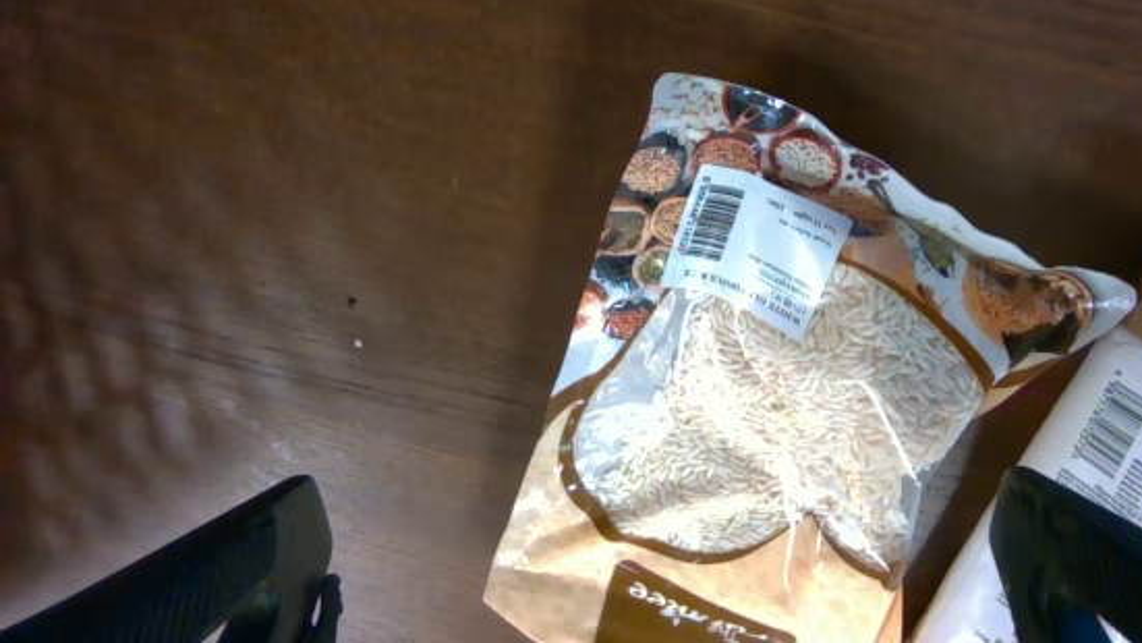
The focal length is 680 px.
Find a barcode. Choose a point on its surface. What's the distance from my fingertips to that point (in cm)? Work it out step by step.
Where the fingertips would meet: at (659, 509), depth ≈ 9.5 cm
Barcode: at (1122, 413), depth ≈ 18.3 cm
Ahead = object depth − fingertip depth = 18.3 − 9.5 = 8.8 cm
Right of the fingertips ≈ 12.6 cm
Down from the fingertips ≈ 0.5 cm
Distance = √(ahead² + right² + down²) = √(8.8² + 12.6² + 0.5²) = 15.4 cm
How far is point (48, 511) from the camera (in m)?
0.29
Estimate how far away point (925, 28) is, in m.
0.20
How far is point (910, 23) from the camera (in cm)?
19.5
